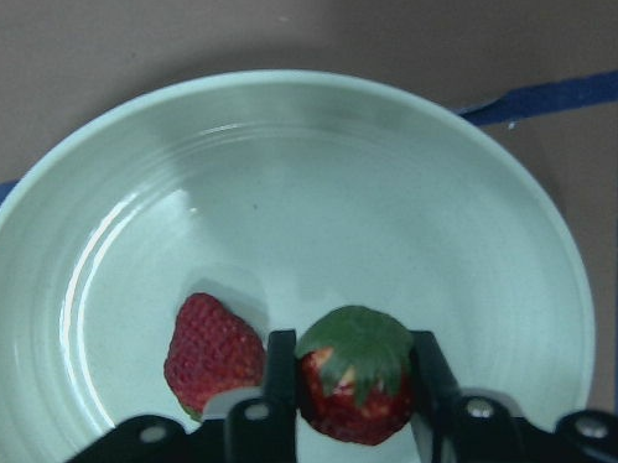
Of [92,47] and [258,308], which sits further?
[258,308]

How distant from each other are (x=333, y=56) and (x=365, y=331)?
82mm

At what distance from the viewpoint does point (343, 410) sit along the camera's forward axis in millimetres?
135

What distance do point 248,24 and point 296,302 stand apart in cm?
8.9

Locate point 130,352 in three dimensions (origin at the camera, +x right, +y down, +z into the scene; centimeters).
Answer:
(-6.0, 4.0, 19.5)

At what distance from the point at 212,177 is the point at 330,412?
0.256 ft

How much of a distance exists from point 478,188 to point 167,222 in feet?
0.311

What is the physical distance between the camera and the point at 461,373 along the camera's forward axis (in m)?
0.205

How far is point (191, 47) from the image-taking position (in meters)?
0.167

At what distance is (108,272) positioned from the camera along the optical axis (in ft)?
0.602

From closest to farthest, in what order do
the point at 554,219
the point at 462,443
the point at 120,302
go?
the point at 462,443 < the point at 554,219 < the point at 120,302

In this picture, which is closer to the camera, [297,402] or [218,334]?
[297,402]

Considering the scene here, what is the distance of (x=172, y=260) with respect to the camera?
0.184m

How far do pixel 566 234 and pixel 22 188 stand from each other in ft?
0.495

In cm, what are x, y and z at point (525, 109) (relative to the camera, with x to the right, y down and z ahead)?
(6.8, -3.8, 18.0)

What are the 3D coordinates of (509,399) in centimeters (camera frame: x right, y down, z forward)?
(4.0, 3.4, 11.7)

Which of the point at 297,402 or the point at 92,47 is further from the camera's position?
the point at 92,47

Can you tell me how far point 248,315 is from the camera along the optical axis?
7.62 inches

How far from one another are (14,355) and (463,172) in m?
0.148

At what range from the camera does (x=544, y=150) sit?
0.186m

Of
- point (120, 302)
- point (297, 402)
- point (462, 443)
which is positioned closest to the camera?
point (462, 443)

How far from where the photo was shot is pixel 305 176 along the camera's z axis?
0.579 feet

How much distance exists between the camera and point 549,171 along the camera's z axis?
0.188 metres
